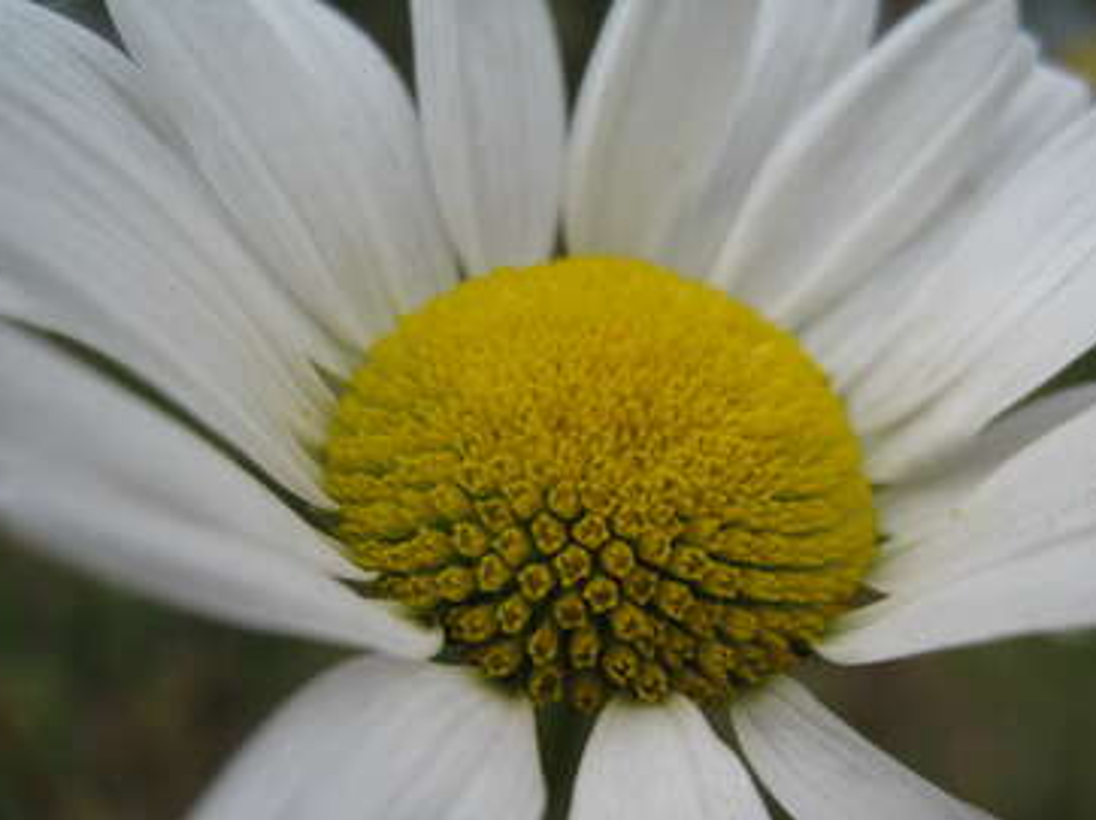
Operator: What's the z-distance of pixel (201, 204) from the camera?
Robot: 6.1 cm
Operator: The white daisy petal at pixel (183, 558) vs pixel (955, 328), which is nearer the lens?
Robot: the white daisy petal at pixel (183, 558)
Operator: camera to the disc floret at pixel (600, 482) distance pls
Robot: 5.9 cm
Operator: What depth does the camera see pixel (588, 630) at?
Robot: 5.8 cm
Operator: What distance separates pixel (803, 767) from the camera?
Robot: 5.6 cm
